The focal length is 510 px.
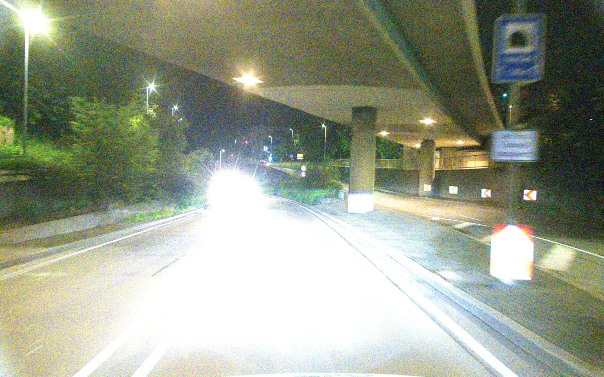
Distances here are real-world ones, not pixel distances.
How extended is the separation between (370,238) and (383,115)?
16.0 m

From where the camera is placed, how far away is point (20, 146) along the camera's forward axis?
103 feet

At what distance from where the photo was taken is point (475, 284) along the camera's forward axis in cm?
745

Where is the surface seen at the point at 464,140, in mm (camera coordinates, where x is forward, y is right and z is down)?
(43996, 13609, -3701)

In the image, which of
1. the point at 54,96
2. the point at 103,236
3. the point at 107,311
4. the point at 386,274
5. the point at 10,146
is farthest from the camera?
the point at 54,96

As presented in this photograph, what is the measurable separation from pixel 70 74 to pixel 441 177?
104ft

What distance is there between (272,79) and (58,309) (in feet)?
48.2

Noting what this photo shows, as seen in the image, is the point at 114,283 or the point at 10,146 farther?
the point at 10,146

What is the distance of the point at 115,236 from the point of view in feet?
49.7

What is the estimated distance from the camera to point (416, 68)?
18.2 meters

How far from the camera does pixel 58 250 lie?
11414 millimetres

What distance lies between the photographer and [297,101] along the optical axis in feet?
84.2

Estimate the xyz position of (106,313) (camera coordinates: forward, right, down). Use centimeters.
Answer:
(619, -245, 149)

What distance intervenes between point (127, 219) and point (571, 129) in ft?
60.5

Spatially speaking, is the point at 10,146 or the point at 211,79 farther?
the point at 10,146

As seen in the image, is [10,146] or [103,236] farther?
[10,146]

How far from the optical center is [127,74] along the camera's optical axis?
4629cm

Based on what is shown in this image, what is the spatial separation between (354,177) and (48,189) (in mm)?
15515

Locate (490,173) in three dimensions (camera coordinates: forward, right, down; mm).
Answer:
(35997, 12998, -825)

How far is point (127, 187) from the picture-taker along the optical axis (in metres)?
20.1

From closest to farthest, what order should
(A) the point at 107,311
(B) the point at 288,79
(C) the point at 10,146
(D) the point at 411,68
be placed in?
(A) the point at 107,311
(D) the point at 411,68
(B) the point at 288,79
(C) the point at 10,146

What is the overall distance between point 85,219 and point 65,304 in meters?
9.78

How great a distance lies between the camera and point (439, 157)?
177 feet
